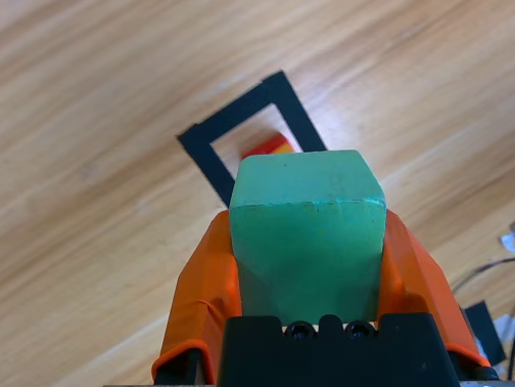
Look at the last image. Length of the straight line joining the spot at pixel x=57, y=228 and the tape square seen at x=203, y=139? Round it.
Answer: about 6 inches
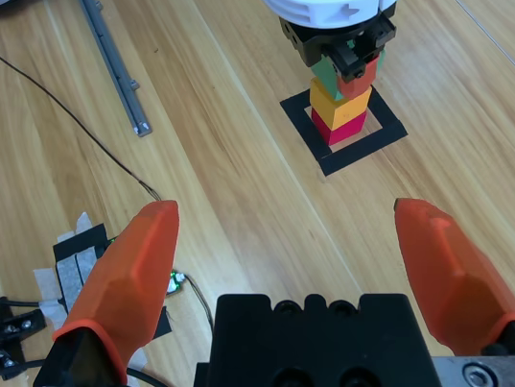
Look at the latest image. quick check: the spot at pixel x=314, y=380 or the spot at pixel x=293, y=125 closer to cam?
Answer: the spot at pixel x=314, y=380
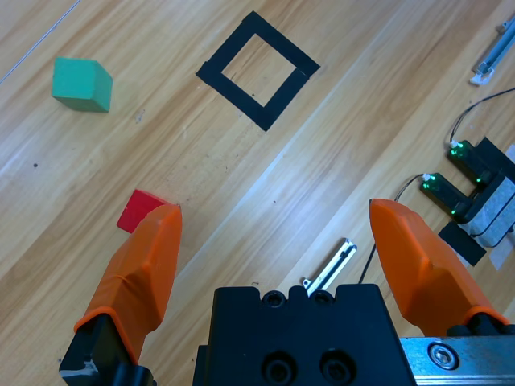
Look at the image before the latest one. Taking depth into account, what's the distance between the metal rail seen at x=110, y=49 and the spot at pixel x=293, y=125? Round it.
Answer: about 9 inches
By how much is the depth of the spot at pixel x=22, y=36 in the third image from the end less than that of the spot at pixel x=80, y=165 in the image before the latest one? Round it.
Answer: 5 inches
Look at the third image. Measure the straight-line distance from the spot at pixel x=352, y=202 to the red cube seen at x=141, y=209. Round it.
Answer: about 9 inches
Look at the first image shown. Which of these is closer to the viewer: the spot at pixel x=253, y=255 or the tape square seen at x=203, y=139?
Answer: the spot at pixel x=253, y=255
